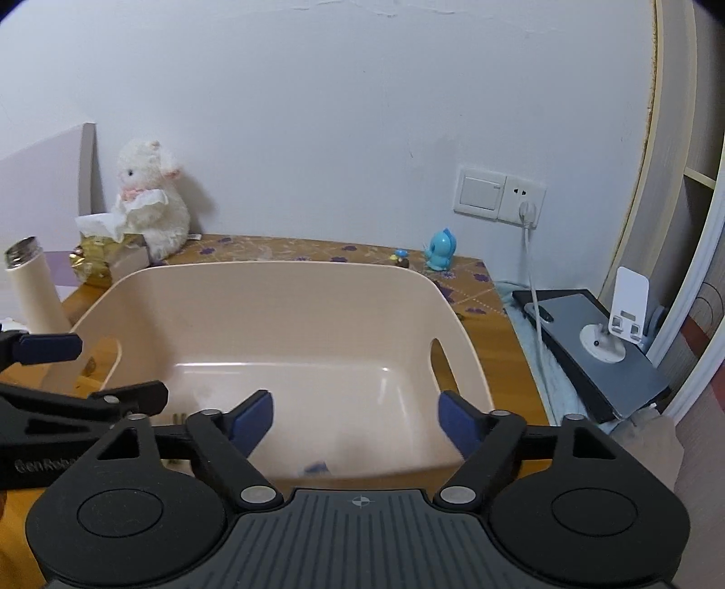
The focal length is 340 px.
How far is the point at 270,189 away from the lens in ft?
1.914

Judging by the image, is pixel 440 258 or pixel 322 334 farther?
pixel 440 258

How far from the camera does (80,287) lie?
0.450 metres

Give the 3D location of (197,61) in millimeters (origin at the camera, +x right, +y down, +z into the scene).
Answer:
(-302, -469, 431)

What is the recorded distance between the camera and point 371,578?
38mm

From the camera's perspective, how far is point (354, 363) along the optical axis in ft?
1.160

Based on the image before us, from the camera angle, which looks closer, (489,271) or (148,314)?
(148,314)

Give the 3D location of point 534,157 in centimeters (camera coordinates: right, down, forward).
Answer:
(31.1, -28.9, 50.5)

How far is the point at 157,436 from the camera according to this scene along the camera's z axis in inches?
2.96

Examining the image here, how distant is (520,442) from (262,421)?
8.7cm

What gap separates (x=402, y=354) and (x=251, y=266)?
16.8 cm

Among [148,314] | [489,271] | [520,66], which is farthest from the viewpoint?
[489,271]

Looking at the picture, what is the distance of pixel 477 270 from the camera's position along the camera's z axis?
0.589 m

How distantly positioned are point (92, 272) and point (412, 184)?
58.4 cm

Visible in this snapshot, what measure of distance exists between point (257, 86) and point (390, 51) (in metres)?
0.236

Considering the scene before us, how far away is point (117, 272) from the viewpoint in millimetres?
447

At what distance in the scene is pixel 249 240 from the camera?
0.621m

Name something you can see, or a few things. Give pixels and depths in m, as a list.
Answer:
- cream bin [290,317]: 0.327 m
